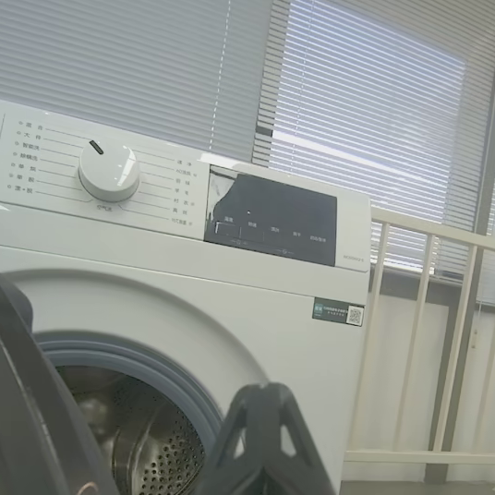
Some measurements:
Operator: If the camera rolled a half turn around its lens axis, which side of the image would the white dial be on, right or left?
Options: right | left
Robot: right
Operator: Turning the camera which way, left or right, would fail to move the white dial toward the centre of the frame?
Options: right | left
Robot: right
